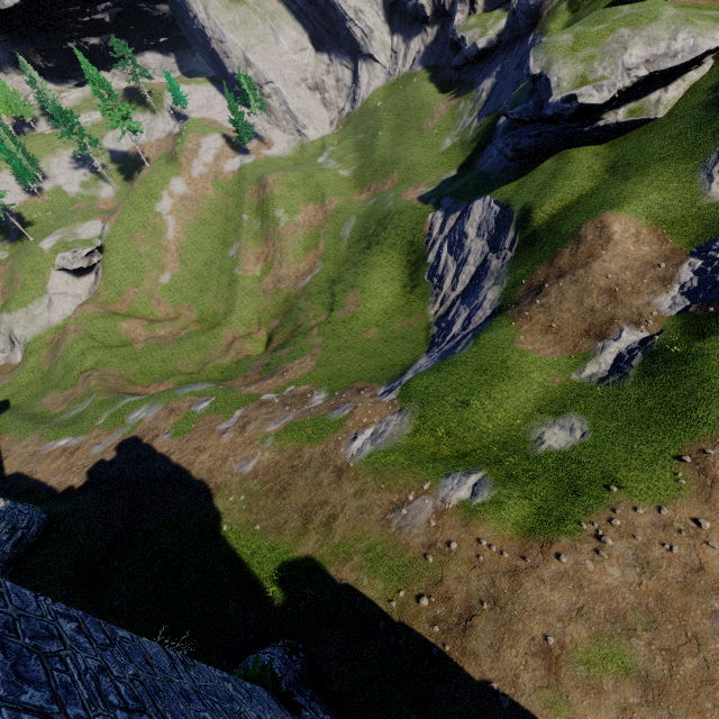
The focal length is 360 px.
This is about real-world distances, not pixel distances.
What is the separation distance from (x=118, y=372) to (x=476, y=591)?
45.0 m

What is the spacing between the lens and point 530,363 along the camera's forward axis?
20422mm

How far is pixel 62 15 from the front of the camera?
62.7m

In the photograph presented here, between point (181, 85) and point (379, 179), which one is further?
point (181, 85)

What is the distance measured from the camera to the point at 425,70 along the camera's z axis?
196 ft

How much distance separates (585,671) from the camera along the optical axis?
34.7 feet

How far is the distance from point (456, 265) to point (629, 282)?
51.8 feet

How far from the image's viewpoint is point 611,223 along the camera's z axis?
2267 centimetres

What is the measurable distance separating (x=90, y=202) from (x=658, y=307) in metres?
83.1

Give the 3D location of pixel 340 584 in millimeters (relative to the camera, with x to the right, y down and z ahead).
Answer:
(-783, 9511, 15180)

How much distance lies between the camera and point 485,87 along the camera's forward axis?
48000mm

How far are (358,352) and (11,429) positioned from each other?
36.0 meters

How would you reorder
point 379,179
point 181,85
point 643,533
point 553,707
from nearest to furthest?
point 553,707 → point 643,533 → point 379,179 → point 181,85

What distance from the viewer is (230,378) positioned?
4006 centimetres

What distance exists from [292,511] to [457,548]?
353 inches

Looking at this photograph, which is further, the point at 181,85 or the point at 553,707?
the point at 181,85

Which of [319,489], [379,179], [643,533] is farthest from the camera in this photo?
[379,179]

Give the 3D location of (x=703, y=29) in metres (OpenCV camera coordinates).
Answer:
(22.57, -21.61, 23.56)

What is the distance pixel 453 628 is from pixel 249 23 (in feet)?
296

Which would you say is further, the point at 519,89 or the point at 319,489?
the point at 519,89

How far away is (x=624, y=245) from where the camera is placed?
2197 centimetres

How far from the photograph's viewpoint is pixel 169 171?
62.3 meters

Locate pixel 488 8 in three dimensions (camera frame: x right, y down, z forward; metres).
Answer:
(18.32, -49.99, 51.19)
